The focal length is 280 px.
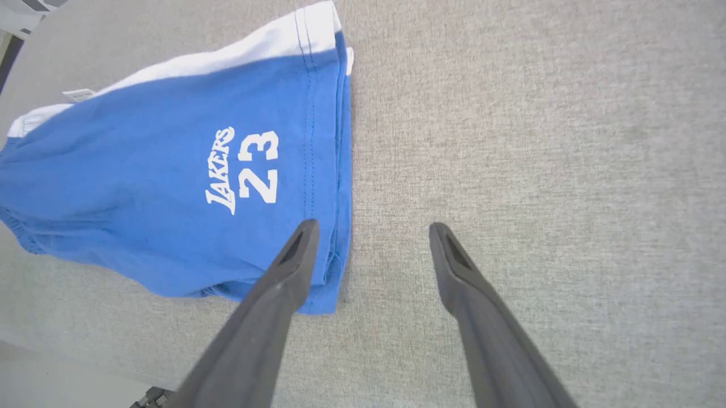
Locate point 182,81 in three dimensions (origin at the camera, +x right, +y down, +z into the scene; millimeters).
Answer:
(-117, -79, 180)

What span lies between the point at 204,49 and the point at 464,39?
7.74 inches

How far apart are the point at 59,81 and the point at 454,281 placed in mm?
449

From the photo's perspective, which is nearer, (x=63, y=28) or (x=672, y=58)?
(x=672, y=58)

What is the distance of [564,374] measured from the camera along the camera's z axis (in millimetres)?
123

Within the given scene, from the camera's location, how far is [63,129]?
0.214 m

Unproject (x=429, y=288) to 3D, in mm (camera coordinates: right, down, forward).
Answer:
(35, 44, 144)

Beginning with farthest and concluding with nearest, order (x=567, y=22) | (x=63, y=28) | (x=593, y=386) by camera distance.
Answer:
(x=63, y=28)
(x=567, y=22)
(x=593, y=386)

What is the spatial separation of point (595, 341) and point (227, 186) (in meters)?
0.206

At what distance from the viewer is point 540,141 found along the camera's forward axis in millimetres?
137

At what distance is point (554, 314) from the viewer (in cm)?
12.7

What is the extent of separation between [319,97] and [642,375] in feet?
0.665

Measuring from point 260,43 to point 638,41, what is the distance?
0.635 feet

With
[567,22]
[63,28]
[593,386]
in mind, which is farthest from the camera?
[63,28]

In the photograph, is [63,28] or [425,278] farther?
[63,28]

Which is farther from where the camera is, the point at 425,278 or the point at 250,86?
the point at 250,86

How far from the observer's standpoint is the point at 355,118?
0.549 feet

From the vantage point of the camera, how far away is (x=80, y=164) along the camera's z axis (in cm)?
20.8

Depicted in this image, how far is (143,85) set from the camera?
18.8 cm

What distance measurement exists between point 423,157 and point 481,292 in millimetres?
90

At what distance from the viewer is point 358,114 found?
0.548 ft

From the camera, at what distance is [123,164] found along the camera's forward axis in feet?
0.633

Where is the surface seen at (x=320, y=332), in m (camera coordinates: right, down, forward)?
(-0.024, 0.074, 0.159)
